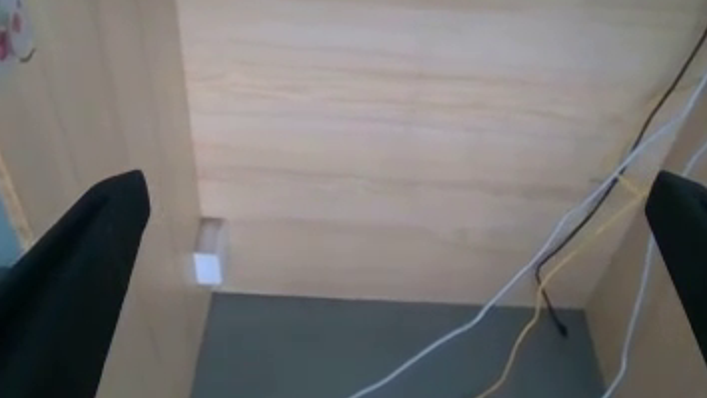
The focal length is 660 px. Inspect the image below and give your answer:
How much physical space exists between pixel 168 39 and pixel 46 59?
0.371 meters

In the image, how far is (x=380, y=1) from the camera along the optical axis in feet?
2.894

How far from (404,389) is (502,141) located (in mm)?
467

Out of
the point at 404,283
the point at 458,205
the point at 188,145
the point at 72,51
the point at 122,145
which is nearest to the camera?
the point at 72,51

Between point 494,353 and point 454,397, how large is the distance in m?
0.121

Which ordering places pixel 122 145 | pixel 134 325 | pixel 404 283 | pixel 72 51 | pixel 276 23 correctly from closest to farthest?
1. pixel 72 51
2. pixel 122 145
3. pixel 134 325
4. pixel 276 23
5. pixel 404 283

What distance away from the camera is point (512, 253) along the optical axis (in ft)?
3.997

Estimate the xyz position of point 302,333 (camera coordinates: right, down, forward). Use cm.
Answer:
(-9.2, 24.9, 124.5)

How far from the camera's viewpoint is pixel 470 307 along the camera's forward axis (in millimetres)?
1302

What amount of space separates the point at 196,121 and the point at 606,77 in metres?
0.598

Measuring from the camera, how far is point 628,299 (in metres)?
1.152

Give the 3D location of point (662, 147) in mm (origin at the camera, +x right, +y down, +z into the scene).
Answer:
(478, -80, 1044)

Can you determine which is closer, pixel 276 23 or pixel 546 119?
pixel 276 23

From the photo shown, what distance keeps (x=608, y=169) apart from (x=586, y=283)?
27.7 cm

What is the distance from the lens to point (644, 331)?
1.101 metres

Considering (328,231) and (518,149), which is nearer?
(518,149)

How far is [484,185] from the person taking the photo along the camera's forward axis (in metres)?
1.106

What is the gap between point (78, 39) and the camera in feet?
1.811

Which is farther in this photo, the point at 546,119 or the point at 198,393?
the point at 198,393

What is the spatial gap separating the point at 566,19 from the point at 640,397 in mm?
624

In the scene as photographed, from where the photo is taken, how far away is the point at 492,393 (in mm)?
1186

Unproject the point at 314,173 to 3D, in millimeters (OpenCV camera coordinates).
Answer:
(-61, -41, 1085)

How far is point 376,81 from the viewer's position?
96.6 cm
